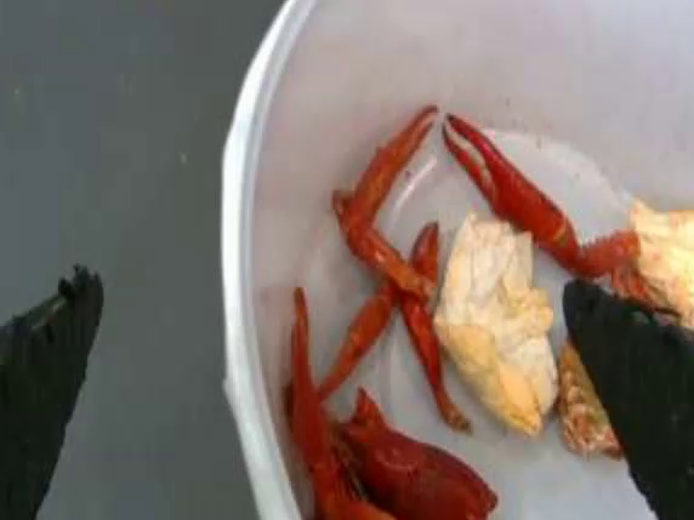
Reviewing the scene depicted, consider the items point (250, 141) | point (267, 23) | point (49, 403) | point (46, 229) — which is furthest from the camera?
point (267, 23)

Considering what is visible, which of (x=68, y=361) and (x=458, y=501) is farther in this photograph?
(x=458, y=501)

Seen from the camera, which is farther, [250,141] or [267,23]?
[267,23]

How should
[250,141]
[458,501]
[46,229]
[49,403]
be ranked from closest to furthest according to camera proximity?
[49,403], [250,141], [458,501], [46,229]

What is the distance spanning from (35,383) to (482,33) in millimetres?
194

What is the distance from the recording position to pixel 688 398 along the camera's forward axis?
0.10 metres

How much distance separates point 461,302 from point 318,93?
80 millimetres

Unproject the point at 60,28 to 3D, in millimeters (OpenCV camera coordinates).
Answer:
(-130, -79, 259)

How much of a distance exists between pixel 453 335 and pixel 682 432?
120 millimetres

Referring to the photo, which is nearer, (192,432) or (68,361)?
(68,361)

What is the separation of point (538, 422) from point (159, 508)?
5.32 inches

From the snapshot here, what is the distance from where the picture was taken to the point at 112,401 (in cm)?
20.8

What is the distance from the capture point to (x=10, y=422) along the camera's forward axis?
0.09m

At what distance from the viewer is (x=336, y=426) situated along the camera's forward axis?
0.21 meters

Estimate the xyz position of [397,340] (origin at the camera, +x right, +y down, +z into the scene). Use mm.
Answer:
(19, 23, 231)

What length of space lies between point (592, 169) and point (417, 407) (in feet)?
0.38

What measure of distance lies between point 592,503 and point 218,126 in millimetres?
188

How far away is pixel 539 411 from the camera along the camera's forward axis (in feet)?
0.71

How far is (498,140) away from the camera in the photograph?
0.880 ft

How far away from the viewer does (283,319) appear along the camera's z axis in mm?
219

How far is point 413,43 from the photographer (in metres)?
0.23

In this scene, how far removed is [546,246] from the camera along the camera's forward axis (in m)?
0.25

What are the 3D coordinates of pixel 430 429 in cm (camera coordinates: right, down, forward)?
(3.1, 4.8, 22.3)
